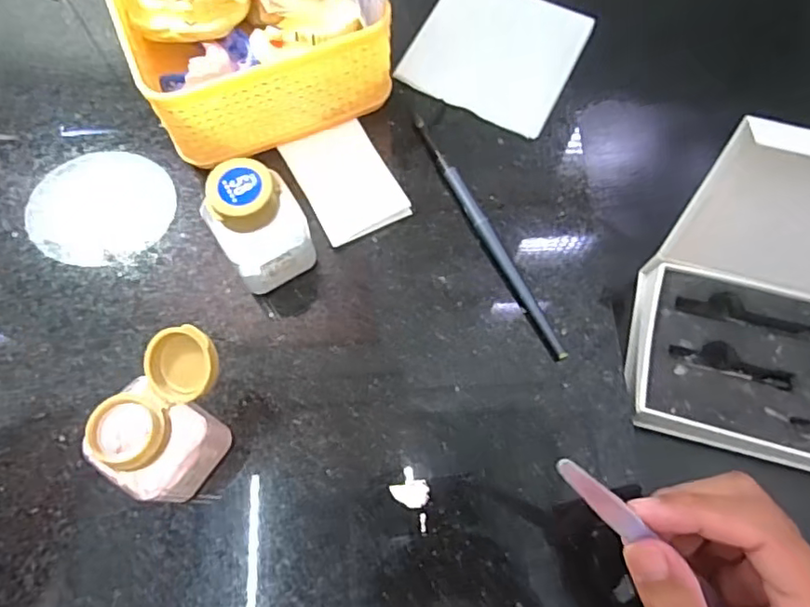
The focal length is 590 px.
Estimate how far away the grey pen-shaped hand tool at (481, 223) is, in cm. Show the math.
Edge pixels: (413, 114), (562, 360)
Real span across the view ≈ 15.8 cm
Span in pixels = √((562 − 413)² + (360 − 114)²) = 288 px
Depth = focal length × real span / span in pixels = 590 × 15.8 / 288 = 32.4 cm
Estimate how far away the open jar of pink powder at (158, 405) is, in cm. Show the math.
Edge pixels: (211, 339), (101, 474)
Real span across the view ≈ 7.6 cm
Span in pixels = √((211 − 101)² + (474 − 339)²) = 174 px
Depth = focal length × real span / span in pixels = 590 × 7.6 / 174 = 25.8 cm
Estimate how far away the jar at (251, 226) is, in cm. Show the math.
Edge pixels: (220, 163), (292, 279)
Real span across the view ≈ 6.6 cm
Span in pixels = √((292 − 220)² + (279 − 163)²) = 137 px
Depth = focal length × real span / span in pixels = 590 × 6.6 / 137 = 28.4 cm
